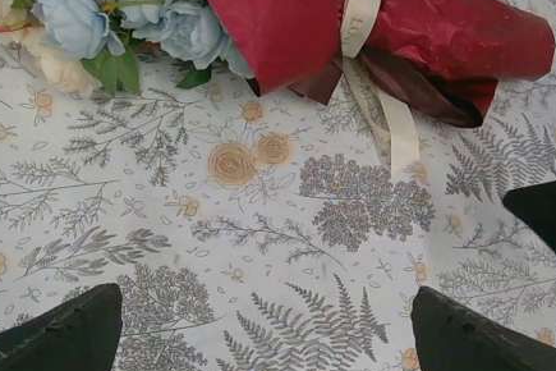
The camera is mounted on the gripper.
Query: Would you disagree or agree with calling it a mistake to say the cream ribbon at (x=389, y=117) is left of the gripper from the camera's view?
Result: agree
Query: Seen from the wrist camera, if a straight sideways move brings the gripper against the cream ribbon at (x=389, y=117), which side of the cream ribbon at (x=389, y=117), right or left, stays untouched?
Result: right
